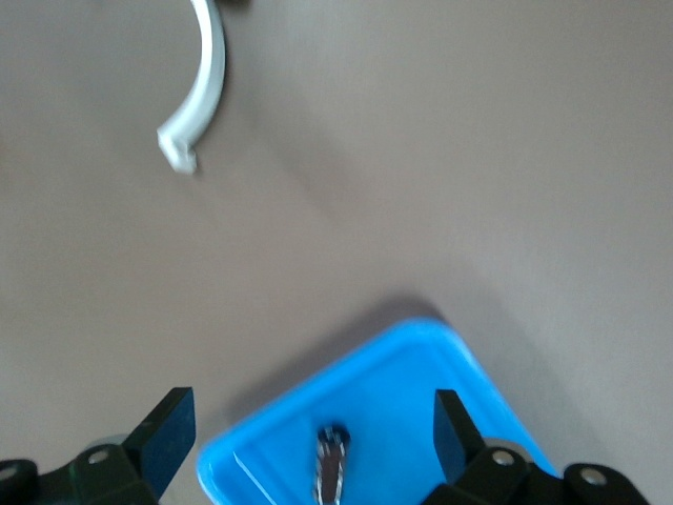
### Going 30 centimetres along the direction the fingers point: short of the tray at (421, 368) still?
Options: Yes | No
No

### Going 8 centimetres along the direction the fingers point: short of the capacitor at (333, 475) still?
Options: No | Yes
Yes

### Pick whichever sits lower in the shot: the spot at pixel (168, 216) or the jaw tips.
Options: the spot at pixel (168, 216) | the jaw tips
the jaw tips

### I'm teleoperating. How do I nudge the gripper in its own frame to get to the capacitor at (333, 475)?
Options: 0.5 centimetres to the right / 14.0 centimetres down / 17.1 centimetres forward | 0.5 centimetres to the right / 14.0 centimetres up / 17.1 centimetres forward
0.5 centimetres to the right / 14.0 centimetres down / 17.1 centimetres forward

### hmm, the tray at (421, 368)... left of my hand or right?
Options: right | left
right

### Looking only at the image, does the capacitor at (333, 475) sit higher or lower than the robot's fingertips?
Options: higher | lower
lower

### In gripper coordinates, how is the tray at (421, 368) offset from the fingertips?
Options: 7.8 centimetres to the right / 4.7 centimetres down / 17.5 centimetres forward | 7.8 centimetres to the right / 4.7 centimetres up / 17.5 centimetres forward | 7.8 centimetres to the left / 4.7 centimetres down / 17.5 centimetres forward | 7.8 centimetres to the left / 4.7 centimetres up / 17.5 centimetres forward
7.8 centimetres to the right / 4.7 centimetres down / 17.5 centimetres forward

